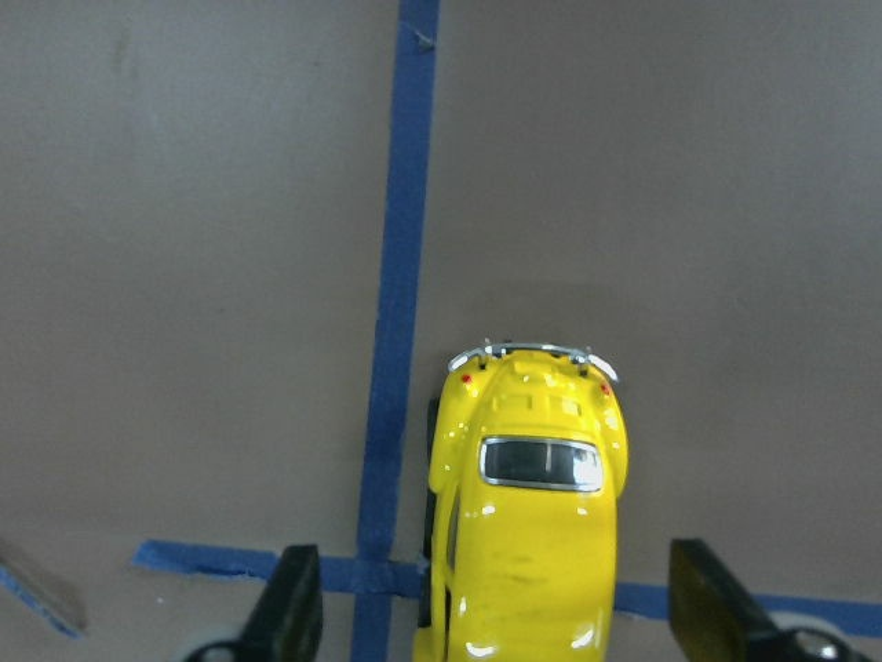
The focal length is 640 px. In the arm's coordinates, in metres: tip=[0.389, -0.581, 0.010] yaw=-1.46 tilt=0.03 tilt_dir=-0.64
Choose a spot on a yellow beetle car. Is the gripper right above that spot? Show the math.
Yellow beetle car: pixel (528, 465)
Spot straight below the gripper: (492, 566)
Offset right in the image: about 0.006 m
Offset up in the image: about 0.032 m
Image right, in the arm's axes = (cos(yaw), sin(yaw)) = (cos(-1.46), sin(-1.46)) = (0.111, -0.994)
Image up, in the arm's axes = (-sin(yaw), cos(yaw)) = (0.994, 0.111)
Move = offset right * image right + offset up * image up = 0.006 * (0.111, -0.994) + 0.032 * (0.994, 0.111) = (0.032, -0.002) m
Goal = tip + move = (0.389, -0.581) + (0.032, -0.002) = (0.421, -0.583) m
Distance to move = sqrt(0.032^2 + (-0.002)^2) = 0.032 m
Lined up (within 0.02 m)? 0.032 >= 0.02, so no
